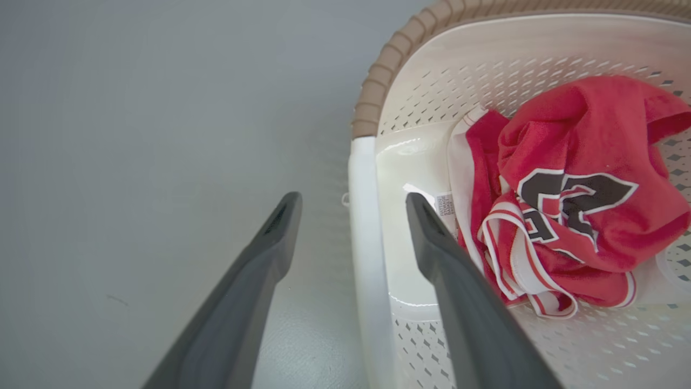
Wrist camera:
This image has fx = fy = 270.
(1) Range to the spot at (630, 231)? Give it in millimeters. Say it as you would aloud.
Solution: one hundred sixty-one millimetres
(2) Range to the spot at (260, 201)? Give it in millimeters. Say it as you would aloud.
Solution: two hundred thirty-eight millimetres
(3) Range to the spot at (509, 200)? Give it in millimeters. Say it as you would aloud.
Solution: one hundred eighty-seven millimetres
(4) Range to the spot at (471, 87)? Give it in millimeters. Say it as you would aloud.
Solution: one hundred seventy-six millimetres
